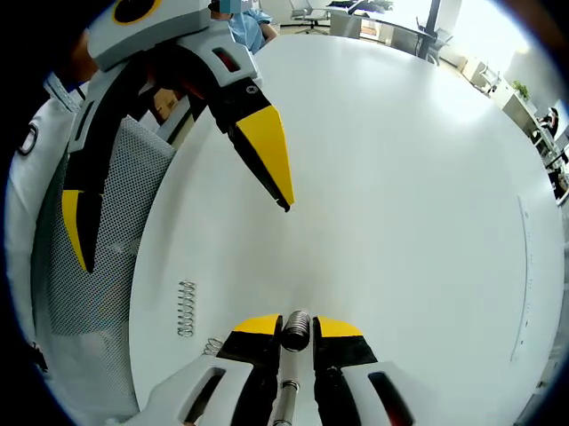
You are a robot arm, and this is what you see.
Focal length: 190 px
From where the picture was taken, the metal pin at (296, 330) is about 9 centimetres away.
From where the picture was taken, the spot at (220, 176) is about 18 centimetres away.
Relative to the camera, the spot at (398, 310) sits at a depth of 13 centimetres.
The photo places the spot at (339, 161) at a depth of 18 centimetres.
